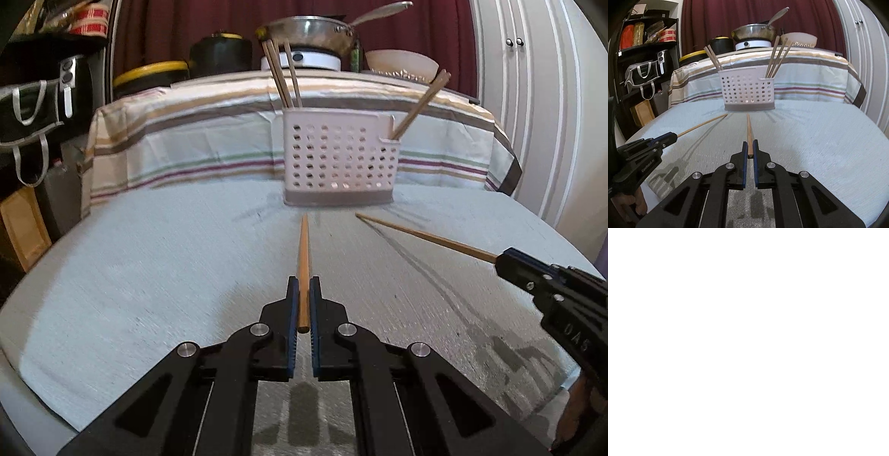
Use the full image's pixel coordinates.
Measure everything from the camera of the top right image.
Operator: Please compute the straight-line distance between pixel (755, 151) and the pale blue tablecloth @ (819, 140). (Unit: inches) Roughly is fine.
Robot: 7 inches
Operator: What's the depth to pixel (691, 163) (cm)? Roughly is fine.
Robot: 18 centimeters
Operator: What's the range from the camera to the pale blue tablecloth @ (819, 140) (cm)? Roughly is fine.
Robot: 20 centimeters
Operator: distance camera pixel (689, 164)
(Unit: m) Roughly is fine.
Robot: 0.18 meters
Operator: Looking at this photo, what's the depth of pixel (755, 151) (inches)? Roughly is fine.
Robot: 4 inches
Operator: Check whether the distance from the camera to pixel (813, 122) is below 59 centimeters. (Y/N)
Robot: Y
